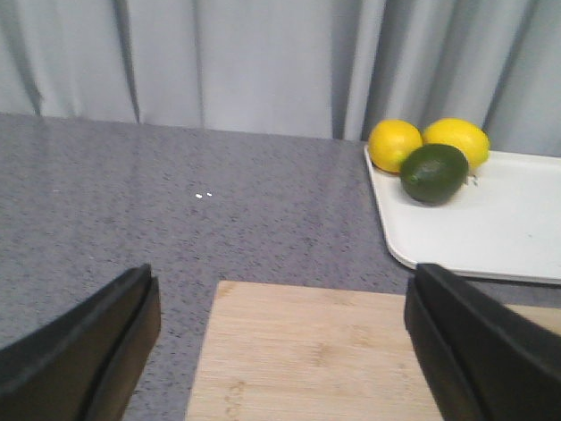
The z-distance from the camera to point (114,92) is 59.4cm.
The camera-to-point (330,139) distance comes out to 63.6cm.
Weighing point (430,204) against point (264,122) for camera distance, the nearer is point (430,204).
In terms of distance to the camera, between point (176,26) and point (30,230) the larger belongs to point (176,26).
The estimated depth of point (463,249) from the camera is 43.3cm.
